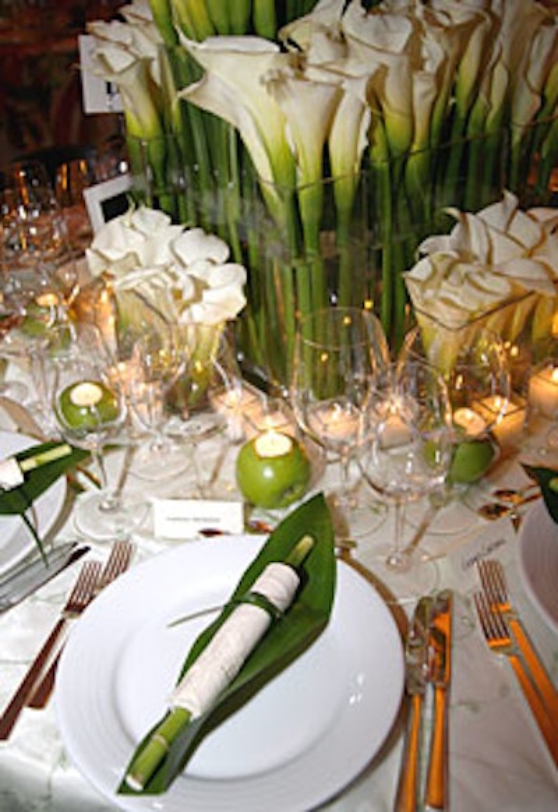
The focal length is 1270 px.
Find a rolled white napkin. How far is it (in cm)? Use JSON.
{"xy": [235, 641], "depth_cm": 84.1}
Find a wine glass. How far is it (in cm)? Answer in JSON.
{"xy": [408, 461], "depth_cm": 97.4}
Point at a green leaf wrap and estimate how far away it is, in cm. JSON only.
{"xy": [272, 642], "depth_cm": 86.3}
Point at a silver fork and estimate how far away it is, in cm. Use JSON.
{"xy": [101, 583], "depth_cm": 97.5}
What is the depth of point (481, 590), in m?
0.951
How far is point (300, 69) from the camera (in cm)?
102.6
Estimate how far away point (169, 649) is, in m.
0.907
